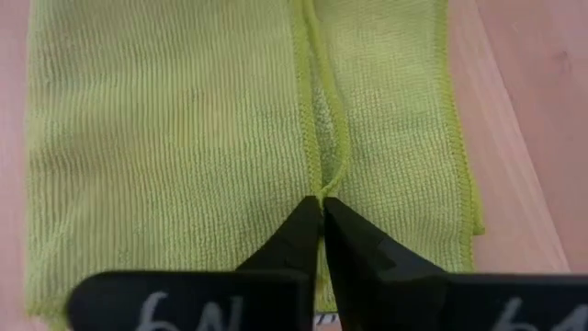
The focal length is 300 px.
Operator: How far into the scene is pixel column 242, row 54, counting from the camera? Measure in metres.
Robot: Pixel column 242, row 54 sits about 0.130m away.
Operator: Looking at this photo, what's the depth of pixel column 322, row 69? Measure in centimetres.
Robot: The camera is 12.9cm from pixel column 322, row 69.
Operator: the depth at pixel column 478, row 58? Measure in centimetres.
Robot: Maybe 13.5cm.
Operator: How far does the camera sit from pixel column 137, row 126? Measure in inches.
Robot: I'd say 4.8in.
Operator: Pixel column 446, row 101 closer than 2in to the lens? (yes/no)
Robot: No.
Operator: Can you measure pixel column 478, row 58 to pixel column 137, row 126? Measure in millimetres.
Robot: Around 152mm, point to point.
